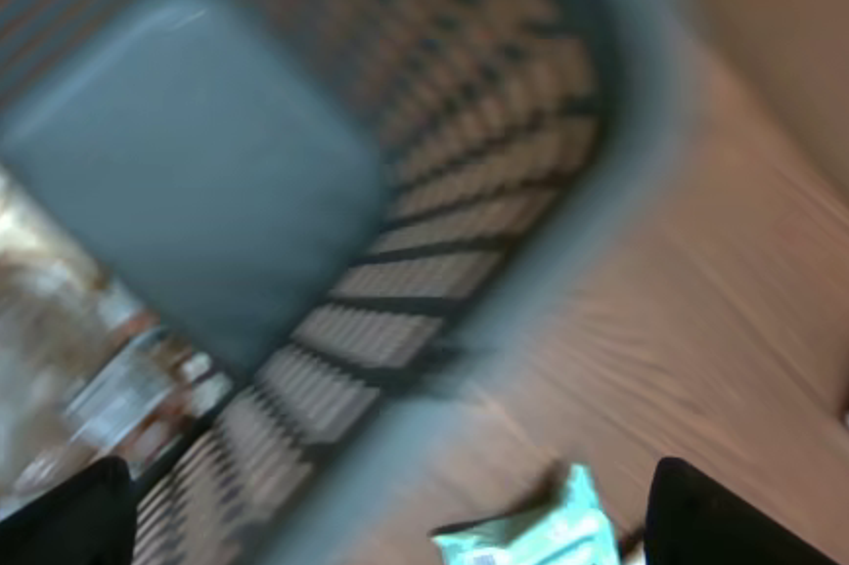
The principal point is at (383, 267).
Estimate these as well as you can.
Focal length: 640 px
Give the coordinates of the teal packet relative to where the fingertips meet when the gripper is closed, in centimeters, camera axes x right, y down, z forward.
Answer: (9.3, 17.0, 35.8)
